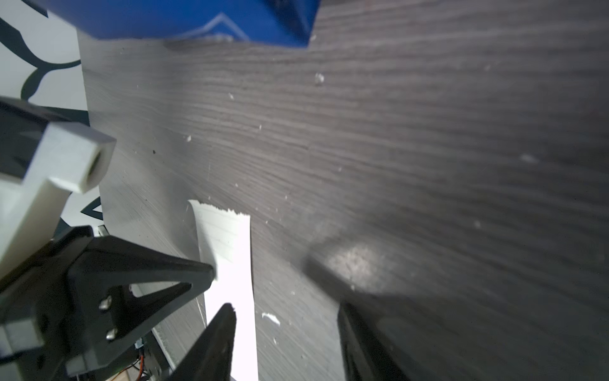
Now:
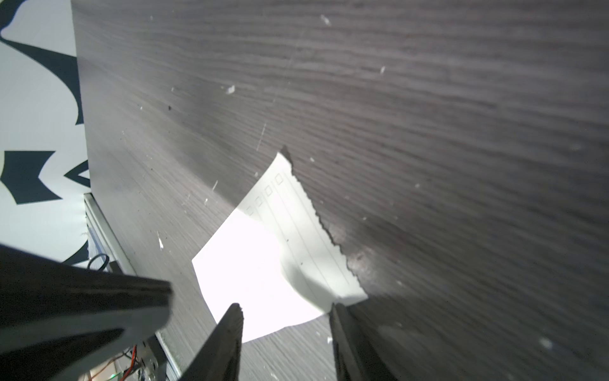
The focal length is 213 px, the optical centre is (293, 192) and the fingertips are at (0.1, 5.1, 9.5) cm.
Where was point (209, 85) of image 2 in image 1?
[176, 135]
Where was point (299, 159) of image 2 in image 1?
[230, 185]
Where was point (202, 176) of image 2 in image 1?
[178, 202]
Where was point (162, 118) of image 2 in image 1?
[150, 160]
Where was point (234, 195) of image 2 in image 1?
[198, 214]
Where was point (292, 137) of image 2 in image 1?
[224, 170]
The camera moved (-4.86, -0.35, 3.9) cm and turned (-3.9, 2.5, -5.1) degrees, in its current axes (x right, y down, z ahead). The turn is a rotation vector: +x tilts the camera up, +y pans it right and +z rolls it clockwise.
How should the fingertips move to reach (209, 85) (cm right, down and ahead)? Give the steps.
Same point in image 1: (176, 135)
Lens distortion: small
With the camera's turn undone = (176, 135) rotated by (3.9, -2.5, 5.1) degrees = (167, 106)
Shift in x = 167 - 209 = -42 px
Pixels from centre = 167 - 293 = -126 px
Depth = (focal length * move right - pixels from centre * move ahead) / shift = (213 * (-4.86) - (-126) * 3.9) / (-42) = (-1035.18 - (-491.4)) / (-42) = -543.78 / (-42) = 12.9 cm
Right of the camera: about -5.1 cm
Down from the camera: about -6.0 cm
From the fingertips = (right, down, depth) - fingertips = (-5.1, -6.0, 12.9) - (0.1, 5.1, 9.5) = (-5.2, -11.1, 3.4) cm
Would closing now pinch that exact spot? no
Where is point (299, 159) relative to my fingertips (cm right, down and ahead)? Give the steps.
Same point in image 1: (230, 185)
Lens distortion: small
With the camera's turn undone = (230, 185) rotated by (3.9, -2.5, 5.1) degrees = (221, 164)
Shift in x = 221 - 299 = -78 px
Pixels from centre = 221 - 293 = -72 px
Depth = (focal length * move right - pixels from centre * move ahead) / shift = (213 * (-4.86) - (-72) * 3.9) / (-78) = (-1035.18 - (-280.8)) / (-78) = -754.38 / (-78) = 9.7 cm
Right of the camera = (x - centre x) * depth / focal length = (299 - 293) * 9.7 / 213 = 0.3 cm
Down from the camera = (y - centre y) * depth / focal length = (159 - 192) * 9.7 / 213 = -1.5 cm
From the fingertips = (right, down, depth) - fingertips = (0.3, -1.5, 9.7) - (0.1, 5.1, 9.5) = (0.2, -6.6, 0.2) cm
Would closing now pinch that exact spot? no
